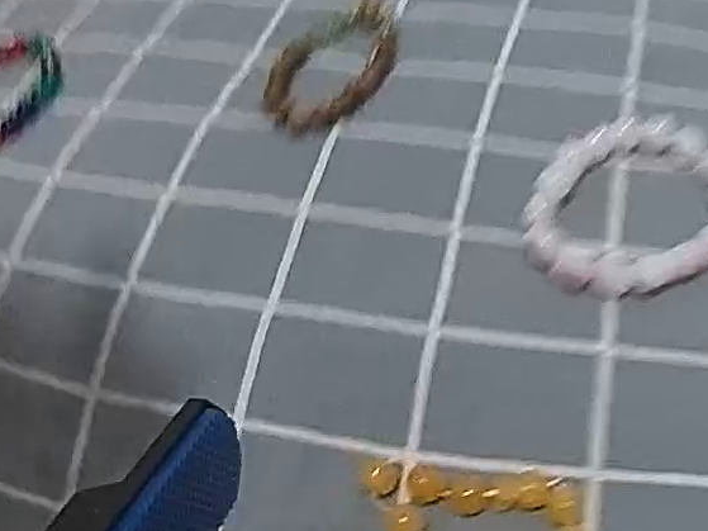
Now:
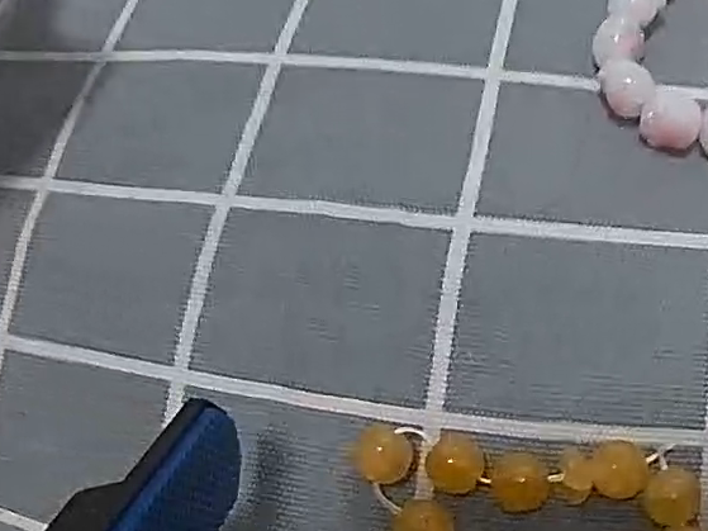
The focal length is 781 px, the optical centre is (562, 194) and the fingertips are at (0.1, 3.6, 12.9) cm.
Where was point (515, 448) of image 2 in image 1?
[465, 475]
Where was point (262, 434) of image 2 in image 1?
[295, 460]
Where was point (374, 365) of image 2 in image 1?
[372, 419]
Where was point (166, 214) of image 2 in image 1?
[226, 313]
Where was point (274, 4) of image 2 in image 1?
[298, 170]
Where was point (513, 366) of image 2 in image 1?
[464, 423]
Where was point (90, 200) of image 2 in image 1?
[167, 299]
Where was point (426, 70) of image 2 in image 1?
[408, 224]
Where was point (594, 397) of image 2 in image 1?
[517, 443]
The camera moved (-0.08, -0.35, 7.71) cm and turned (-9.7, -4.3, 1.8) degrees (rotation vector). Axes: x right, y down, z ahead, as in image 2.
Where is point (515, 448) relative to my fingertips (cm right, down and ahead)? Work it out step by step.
In image 1: (465, 475)
Lens distortion: too large to triangulate
Depth ≈ 12.9 cm
Right of the camera ≈ -0.8 cm
Down from the camera ≈ 4.4 cm
Offset = (right, down, depth) − fingertips = (-0.8, 4.4, 12.9) − (0.1, 3.6, 12.9) = (-0.9, 0.8, 0.0) cm
Would closing now pinch that exact spot? yes
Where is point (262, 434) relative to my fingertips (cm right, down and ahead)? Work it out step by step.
In image 1: (295, 460)
Lens distortion: noticeable, but triangulation still works here
Without the rotation = (295, 460) rotated by (9.7, 4.3, -1.8) degrees = (374, 322)
Shift in x = 374 − 262 = 112 px
Pixels from centre = 374 − 562 = -188 px
Depth = (focal length × move right − pixels from centre × move ahead) / shift = (781 × (-0.08) − (-188) × 7.71) / 112 = (-62.48 − (-1449.48)) / 112 = 1387 / 112 = 12.4 cm
Right of the camera ≈ -5.2 cm
Down from the camera ≈ 4.2 cm
Offset = (right, down, depth) − fingertips = (-5.2, 4.2, 12.4) − (0.1, 3.6, 12.9) = (-5.3, 0.6, -0.5) cm
Would closing now pinch that exact spot? no
